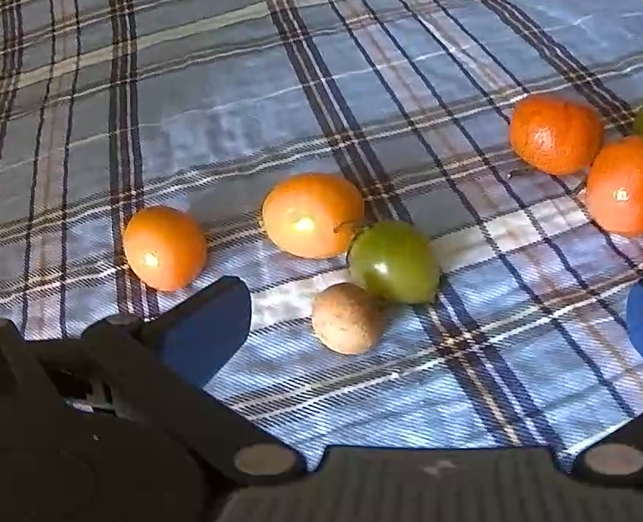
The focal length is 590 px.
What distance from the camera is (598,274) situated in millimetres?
204

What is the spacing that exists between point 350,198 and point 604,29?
0.21m

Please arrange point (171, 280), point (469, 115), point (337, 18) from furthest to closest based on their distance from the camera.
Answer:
point (337, 18), point (469, 115), point (171, 280)

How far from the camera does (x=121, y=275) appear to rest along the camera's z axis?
237 millimetres

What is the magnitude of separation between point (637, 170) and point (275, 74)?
7.74 inches

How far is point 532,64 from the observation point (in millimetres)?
286

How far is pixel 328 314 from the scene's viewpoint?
0.632ft

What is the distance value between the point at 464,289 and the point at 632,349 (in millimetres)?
64

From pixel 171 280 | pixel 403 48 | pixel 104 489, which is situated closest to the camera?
pixel 104 489

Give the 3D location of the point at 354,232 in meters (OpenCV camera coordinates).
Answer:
(0.012, -0.010, 0.212)

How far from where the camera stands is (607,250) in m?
0.21

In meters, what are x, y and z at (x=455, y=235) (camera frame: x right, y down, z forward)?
(0.052, -0.010, 0.226)

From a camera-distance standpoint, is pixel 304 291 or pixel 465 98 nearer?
pixel 304 291

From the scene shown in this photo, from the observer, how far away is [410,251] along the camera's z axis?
0.654ft

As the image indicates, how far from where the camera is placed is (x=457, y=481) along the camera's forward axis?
0.06 meters

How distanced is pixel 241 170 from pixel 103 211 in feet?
0.22

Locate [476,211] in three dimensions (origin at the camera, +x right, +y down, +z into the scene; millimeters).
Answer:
(62, -20, 232)

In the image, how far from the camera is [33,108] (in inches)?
12.77

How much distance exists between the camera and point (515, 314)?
0.20 m

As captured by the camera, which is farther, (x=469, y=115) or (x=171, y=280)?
(x=469, y=115)

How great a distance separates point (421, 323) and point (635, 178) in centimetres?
9.3

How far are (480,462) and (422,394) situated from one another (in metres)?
0.13

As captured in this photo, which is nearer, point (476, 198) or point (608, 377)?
point (608, 377)
